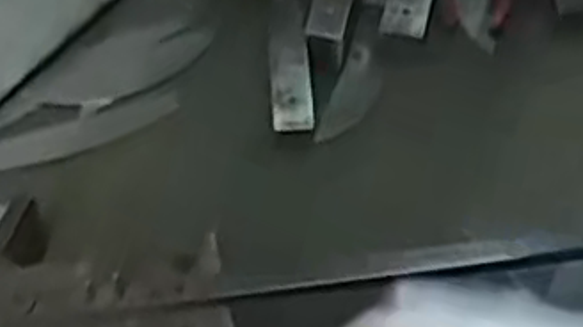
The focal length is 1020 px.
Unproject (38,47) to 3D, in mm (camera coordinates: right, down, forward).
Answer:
(-175, -80, 713)

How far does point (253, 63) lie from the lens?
675mm

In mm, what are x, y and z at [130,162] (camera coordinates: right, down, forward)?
(-100, 0, 634)

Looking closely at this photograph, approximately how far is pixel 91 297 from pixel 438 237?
213 millimetres

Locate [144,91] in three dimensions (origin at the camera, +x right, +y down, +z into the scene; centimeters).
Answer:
(-10.0, -4.9, 70.1)

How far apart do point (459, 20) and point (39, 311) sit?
14.27 inches

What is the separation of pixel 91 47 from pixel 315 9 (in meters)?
0.181

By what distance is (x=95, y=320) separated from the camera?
0.529m

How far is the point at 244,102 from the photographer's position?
0.658 m

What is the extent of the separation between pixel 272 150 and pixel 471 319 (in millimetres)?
260

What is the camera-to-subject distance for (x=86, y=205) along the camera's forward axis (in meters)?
0.607

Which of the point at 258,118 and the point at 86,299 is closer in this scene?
the point at 86,299

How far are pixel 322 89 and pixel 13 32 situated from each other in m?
0.207

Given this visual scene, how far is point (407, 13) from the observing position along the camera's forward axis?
2.351 ft

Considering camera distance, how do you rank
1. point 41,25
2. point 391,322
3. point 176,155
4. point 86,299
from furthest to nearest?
1. point 41,25
2. point 176,155
3. point 86,299
4. point 391,322

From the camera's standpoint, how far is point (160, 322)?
530 millimetres

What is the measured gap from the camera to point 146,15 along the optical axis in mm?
760

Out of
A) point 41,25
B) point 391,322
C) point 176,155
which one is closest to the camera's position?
point 391,322

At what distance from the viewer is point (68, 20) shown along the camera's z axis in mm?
729

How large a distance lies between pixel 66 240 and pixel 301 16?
221 millimetres

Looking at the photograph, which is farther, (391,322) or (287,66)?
(287,66)

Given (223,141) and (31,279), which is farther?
(223,141)

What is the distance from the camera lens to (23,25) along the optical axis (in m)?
0.684
